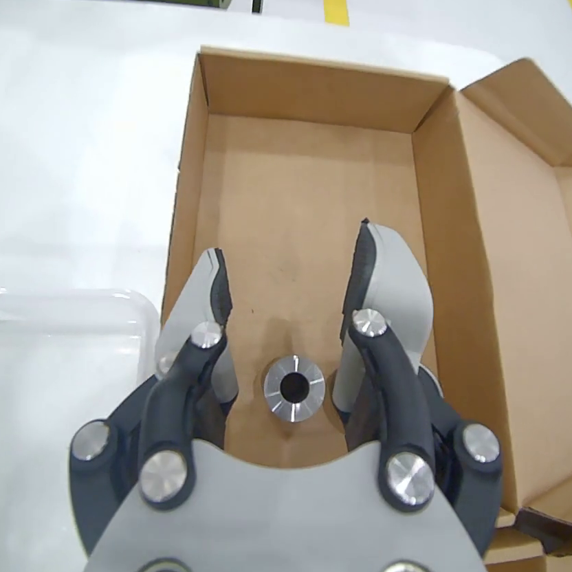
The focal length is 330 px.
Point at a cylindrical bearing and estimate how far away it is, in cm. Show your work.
Location: (293, 383)
Edge pixels: (274, 414), (314, 364)
Size in the image = sqrt((314 - 274)^2 + (414 - 364)^2) = 64 px
Actual size: about 3.7 cm
Distance = focal length * actual size / size in the image = 330 * 3.7 / 64 = 19.1 cm
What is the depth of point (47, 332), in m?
0.23
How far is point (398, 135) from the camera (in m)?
0.33
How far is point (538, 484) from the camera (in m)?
0.19
